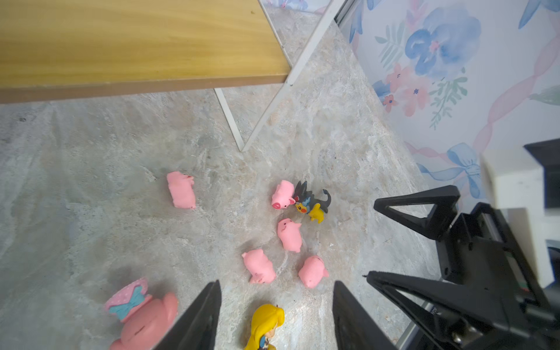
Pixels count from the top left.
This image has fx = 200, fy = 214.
If the image were flipped top-to-bottom, would the pink bear figurine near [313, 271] lie to the left or right of the blue bow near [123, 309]? Answer: Right
Moving the center of a region of interest from the blue bow over to the pink bear figurine, is the horizontal move to the right or left? Answer: Right
After exchanging the positions of the pink bear figurine and the blue bow, would the camera see the blue bow as the nearer of the two? Answer: No
